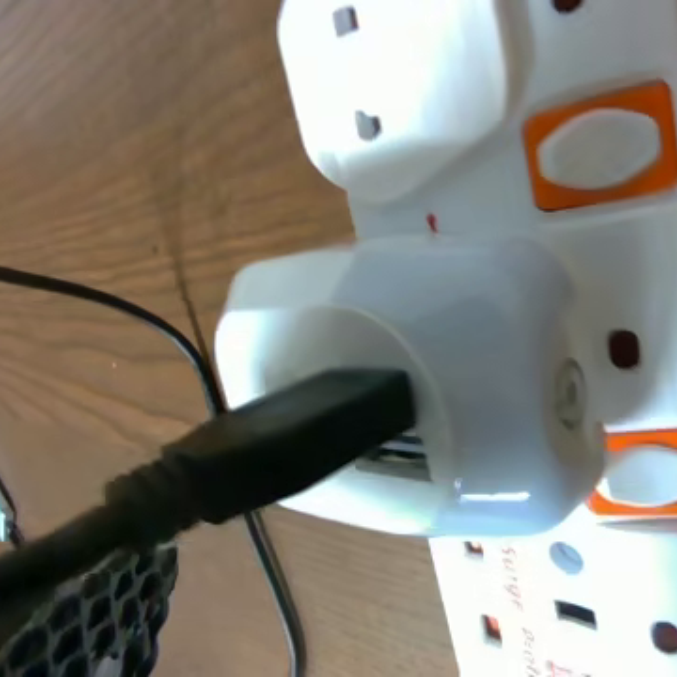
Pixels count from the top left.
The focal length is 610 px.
Q: Could you work out how far sideways the hand must move to line up with the white adapter seen at (446,309)?
A: 0.5 cm right.
Q: Distance from the end of the fingers to the white plug seen at (397,64), please.
A: 8.2 cm.
Q: If I'm looking through this camera, how far away is the white adapter seen at (446,309)?
A: 8.0 cm.
